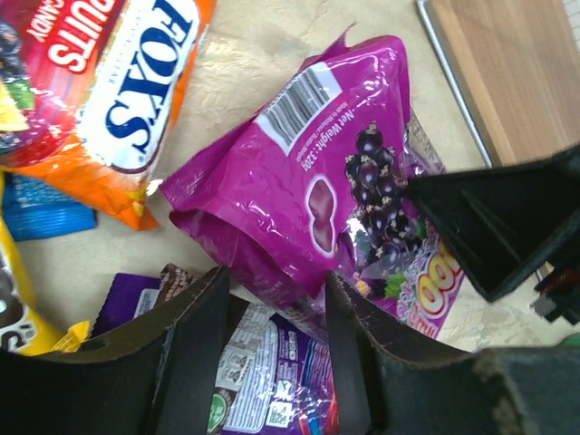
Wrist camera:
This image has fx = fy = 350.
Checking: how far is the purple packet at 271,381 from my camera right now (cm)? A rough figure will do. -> About 18cm from the camera.
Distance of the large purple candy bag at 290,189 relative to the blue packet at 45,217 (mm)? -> Best guess: 111mm.
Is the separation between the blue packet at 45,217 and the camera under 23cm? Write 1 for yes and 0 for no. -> 1
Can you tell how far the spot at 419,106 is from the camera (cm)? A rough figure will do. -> The depth is 28cm.
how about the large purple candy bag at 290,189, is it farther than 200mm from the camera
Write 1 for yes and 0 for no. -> 0
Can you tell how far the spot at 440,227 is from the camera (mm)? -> I'd say 182mm.
